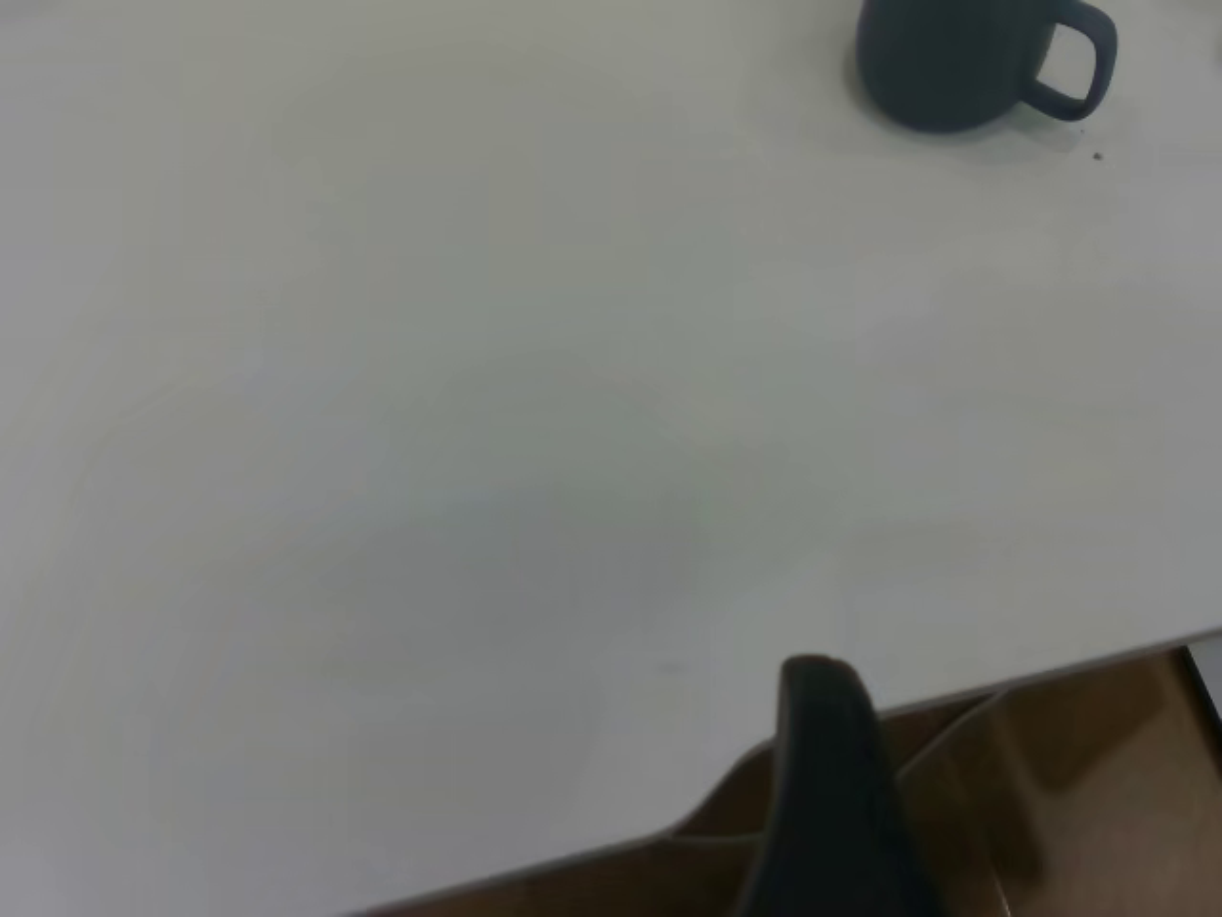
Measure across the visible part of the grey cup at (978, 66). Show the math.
Physical size ≈ 12.1 cm
Opposite edges: (856, 66), (1116, 66)
Size in pixels = 1116 − 856 = 260 px
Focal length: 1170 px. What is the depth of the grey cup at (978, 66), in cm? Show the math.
Distance = focal length × physical size / size in pixels = 1170 × 12.1 / 260 = 54.5 cm
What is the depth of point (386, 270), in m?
0.557
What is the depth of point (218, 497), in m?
0.505
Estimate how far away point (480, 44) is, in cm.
62.1
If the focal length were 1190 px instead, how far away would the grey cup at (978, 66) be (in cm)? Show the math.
Distance = focal length × physical size / size in pixels = 1190 × 12.1 / 260 = 55.4 cm
